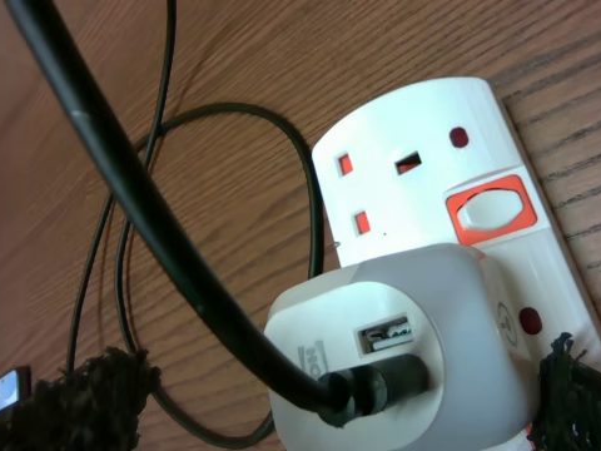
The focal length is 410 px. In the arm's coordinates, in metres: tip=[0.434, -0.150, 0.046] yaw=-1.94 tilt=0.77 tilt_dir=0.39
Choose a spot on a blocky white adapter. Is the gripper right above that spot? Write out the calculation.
Blocky white adapter: at (398, 338)
Spot straight below the gripper: (342, 372)
Error right in the picture: about 0.014 m
Error up in the picture: about 0.010 m
Picture right, in the arm's axes = (cos(yaw), sin(yaw)) = (cos(-1.94), sin(-1.94)) = (-0.361, -0.933)
Picture up, in the arm's axes = (-sin(yaw), cos(yaw)) = (0.933, -0.361)
Move = error right * picture right + error up * picture up = 0.014 * (-0.361, -0.933) + 0.010 * (0.933, -0.361) = (0.004, -0.017) m
New position = tip + move = (0.434, -0.150) + (0.004, -0.017) = (0.438, -0.167) m
Distance to move = sqrt(0.004^2 + (-0.017)^2) = 0.017 m
Lined up (within 0.02 m)? 0.017 < 0.02, so yes
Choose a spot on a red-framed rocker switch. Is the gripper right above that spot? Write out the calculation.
Red-framed rocker switch: at (491, 209)
Spot straight below the gripper: (342, 372)
Error right in the picture: about 0.026 m
Error up in the picture: about 0.041 m
Picture right, in the arm's axes = (cos(yaw), sin(yaw)) = (cos(-1.94), sin(-1.94)) = (-0.361, -0.933)
Picture up, in the arm's axes = (-sin(yaw), cos(yaw)) = (0.933, -0.361)
Move = error right * picture right + error up * picture up = 0.026 * (-0.361, -0.933) + 0.041 * (0.933, -0.361) = (0.029, -0.039) m
New position = tip + move = (0.434, -0.150) + (0.029, -0.039) = (0.463, -0.189) m
Distance to move = sqrt(0.029^2 + (-0.039)^2) = 0.049 m
Lined up (within 0.02 m)? 0.049 >= 0.02, so no
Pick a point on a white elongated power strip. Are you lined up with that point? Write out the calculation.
White elongated power strip: at (448, 138)
Spot straight below the gripper: (342, 372)
Error right in the picture: about 0.014 m
Error up in the picture: about 0.063 m
Picture right, in the arm's axes = (cos(yaw), sin(yaw)) = (cos(-1.94), sin(-1.94)) = (-0.361, -0.933)
Picture up, in the arm's axes = (-sin(yaw), cos(yaw)) = (0.933, -0.361)
Move = error right * picture right + error up * picture up = 0.014 * (-0.361, -0.933) + 0.063 * (0.933, -0.361) = (0.054, -0.036) m
New position = tip + move = (0.434, -0.150) + (0.054, -0.036) = (0.488, -0.186) m
Distance to move = sqrt(0.054^2 + (-0.036)^2) = 0.065 m
Lined up (within 0.02 m)? 0.065 >= 0.02, so no
